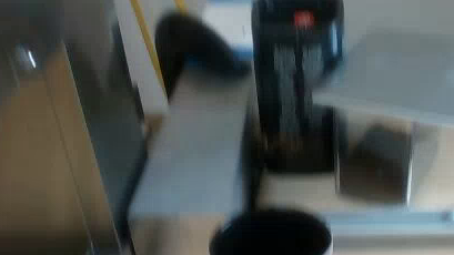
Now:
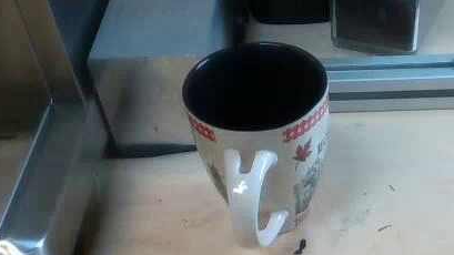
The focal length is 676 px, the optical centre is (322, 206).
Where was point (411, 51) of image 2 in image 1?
[405, 204]
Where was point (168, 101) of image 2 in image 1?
[192, 246]
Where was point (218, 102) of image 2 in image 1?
[237, 250]
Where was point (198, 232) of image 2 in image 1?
out of view
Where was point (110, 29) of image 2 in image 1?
[147, 185]
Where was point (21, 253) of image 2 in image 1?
out of view
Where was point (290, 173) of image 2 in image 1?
out of view
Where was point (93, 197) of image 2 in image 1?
out of view
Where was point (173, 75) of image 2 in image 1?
[199, 225]
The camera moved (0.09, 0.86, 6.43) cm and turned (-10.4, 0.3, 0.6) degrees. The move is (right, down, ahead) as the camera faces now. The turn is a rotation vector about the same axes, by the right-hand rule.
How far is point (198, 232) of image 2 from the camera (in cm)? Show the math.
Same point in image 1: out of view, so can't triangulate
Depth by eye ~ 44.4 cm
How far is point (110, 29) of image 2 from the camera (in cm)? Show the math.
Same point in image 1: (147, 185)
Lens distortion: small
With the camera's turn undone = (147, 185) rotated by (10.4, -0.3, -0.6) degrees = (138, 62)
Disparity in y = 62 - 29 = 33 px
Pixels from centre = 62 - 206 = -144 px
Depth = (focal length * move down - pixels from centre * move ahead) / disparity = (676 * 0.86 - (-144) * 6.43) / 33 = (581.36 - (-925.92)) / 33 = 1507.28 / 33 = 45.7 cm
